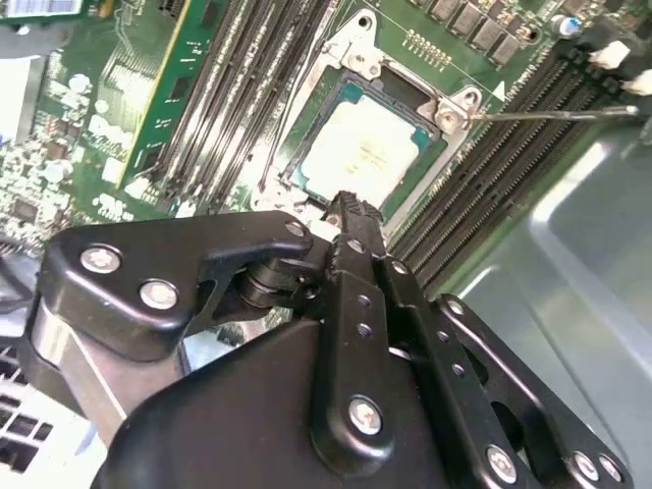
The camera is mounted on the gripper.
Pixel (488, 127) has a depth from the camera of 183 mm.
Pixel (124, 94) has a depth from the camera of 176 mm.
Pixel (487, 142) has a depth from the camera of 186 mm.
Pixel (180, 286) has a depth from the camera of 73 mm.
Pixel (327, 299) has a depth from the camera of 93 mm.
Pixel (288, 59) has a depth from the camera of 168 mm.
